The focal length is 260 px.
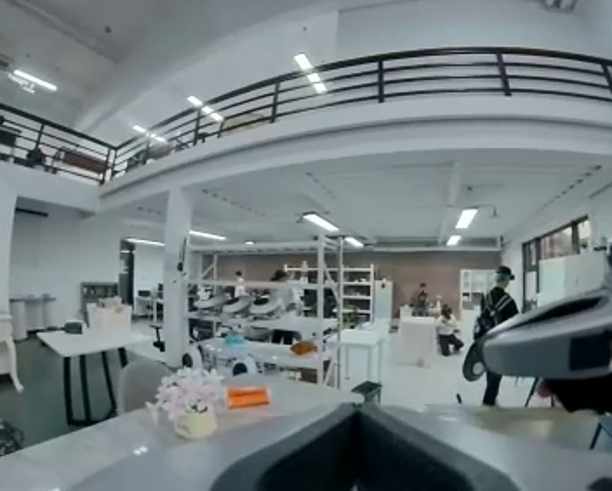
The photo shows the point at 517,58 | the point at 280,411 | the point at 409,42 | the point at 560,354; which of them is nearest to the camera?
the point at 560,354

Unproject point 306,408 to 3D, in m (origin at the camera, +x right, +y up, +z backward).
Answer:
(-0.015, -0.589, -0.852)

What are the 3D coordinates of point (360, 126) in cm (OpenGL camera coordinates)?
(49.5, 116.5, -241.8)

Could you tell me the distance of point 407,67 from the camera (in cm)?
251.7

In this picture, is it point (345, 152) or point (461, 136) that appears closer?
point (461, 136)

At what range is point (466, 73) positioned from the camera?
2226 millimetres

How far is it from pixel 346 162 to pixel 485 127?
4.496 feet

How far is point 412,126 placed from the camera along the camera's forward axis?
2.22 metres

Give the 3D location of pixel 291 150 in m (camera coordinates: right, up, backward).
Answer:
(-0.171, 0.996, -2.746)

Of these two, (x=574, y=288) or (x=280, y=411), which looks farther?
(x=574, y=288)

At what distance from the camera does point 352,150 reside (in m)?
2.45

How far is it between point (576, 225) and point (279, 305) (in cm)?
493.6

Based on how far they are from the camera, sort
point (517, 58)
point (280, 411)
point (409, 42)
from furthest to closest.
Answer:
point (409, 42), point (517, 58), point (280, 411)

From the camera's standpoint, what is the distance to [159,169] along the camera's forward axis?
11.806ft

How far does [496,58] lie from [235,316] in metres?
4.12

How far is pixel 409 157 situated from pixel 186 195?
2894 millimetres

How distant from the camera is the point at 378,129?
2360 mm

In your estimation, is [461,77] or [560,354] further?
[461,77]

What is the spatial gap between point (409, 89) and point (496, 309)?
245.5 cm

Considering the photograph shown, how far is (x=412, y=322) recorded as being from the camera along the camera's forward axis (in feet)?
14.34

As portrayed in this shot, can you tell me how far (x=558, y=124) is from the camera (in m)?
1.61

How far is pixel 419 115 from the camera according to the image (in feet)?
6.92

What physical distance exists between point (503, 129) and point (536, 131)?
0.32 m
